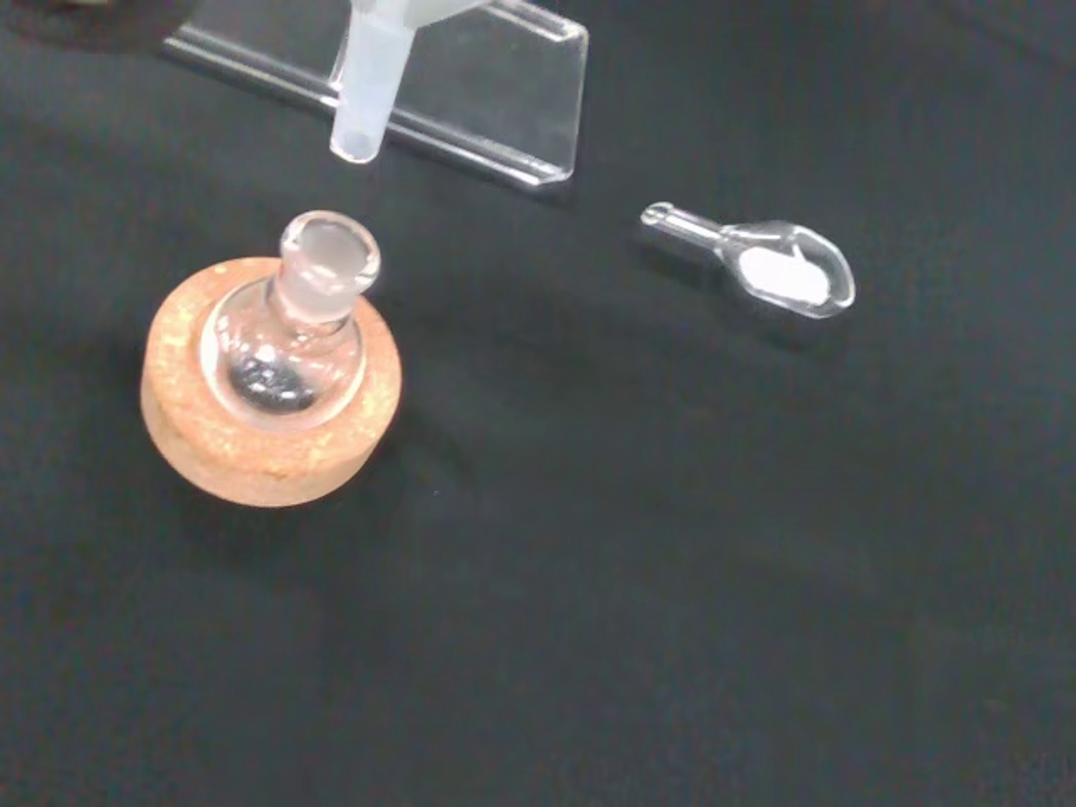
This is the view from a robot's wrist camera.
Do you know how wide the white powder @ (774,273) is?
roughly 1.9 cm

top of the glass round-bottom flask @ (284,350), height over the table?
It reaches 8.8 cm.

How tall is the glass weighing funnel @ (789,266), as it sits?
It stands 1.8 cm high.

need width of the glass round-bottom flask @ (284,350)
My estimate is 4.5 cm.

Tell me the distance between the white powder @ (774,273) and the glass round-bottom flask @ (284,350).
Close to 24.5 cm.

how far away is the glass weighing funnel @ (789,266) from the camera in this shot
Approximately 47.2 cm.

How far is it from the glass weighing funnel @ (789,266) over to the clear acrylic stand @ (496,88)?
Estimated: 15.5 cm.

